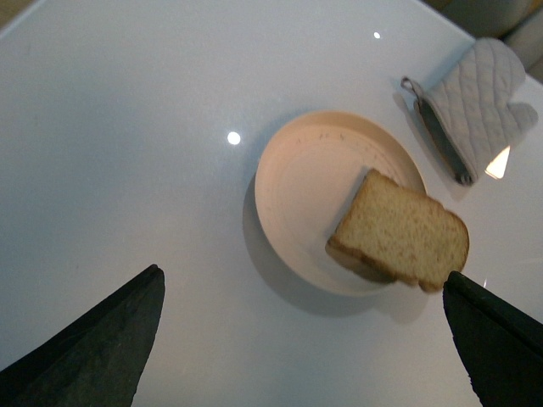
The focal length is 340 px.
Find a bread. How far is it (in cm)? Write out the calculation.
Pixel: (401, 231)
Endpoints: (351, 205), (463, 268)
Span in the image = sqrt((463 - 351)^2 + (268 - 205)^2) = 129 px
Actual span ≈ 13.4 cm
Distance from the camera = focal length * actual span / span in the image = 340 * 13.4 / 129 = 35.3 cm
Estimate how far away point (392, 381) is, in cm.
35.6
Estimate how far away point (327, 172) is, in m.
0.409
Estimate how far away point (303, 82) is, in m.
0.452
